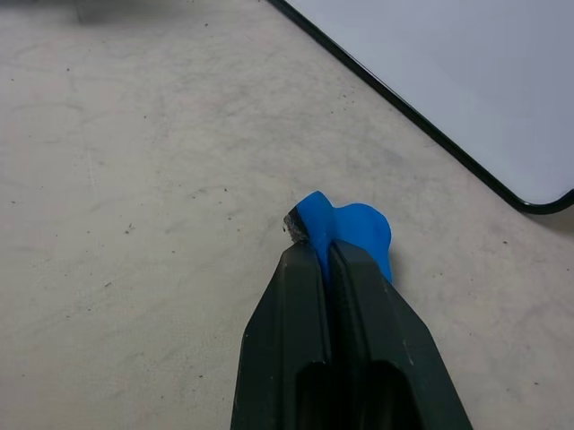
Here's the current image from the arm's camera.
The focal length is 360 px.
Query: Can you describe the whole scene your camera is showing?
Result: My dark gripper fingers reach in from the bottom of the view, with a small bright blue object at their tips. Beneath is a pale, off-white surface with dark specks and smudges. A white panel with a black edge and a rounded corner is at the upper right.
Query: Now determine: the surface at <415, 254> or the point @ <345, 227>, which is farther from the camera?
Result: That's the surface at <415, 254>.
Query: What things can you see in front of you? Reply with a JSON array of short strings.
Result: ["dark gripper fingers", "small blue object", "white panel with a black edge", "pale speckled surface"]
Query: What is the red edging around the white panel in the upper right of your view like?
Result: The edging on the white panel is black, not red, and it curves around a rounded corner.
